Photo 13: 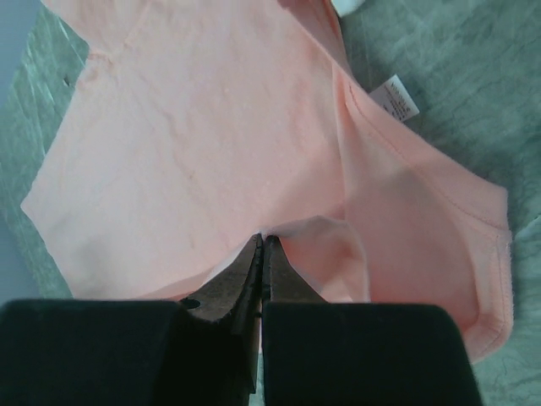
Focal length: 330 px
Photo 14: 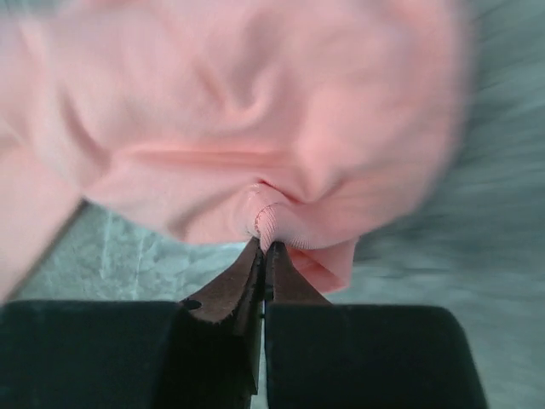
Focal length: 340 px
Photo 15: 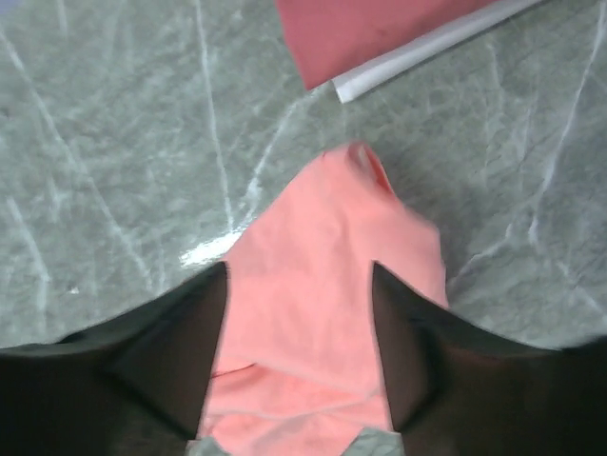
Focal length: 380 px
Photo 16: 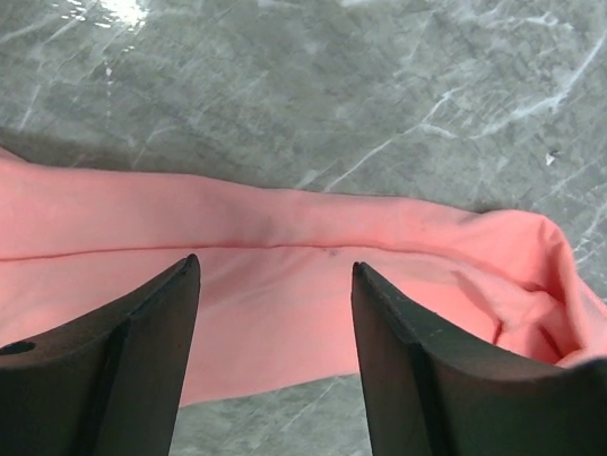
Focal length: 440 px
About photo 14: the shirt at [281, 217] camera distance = 14.7 centimetres
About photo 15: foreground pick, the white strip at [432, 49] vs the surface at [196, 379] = the surface at [196, 379]
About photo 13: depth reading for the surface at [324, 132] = 22.4 centimetres
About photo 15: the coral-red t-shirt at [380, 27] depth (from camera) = 22.5 centimetres
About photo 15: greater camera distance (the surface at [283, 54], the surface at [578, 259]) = the surface at [283, 54]
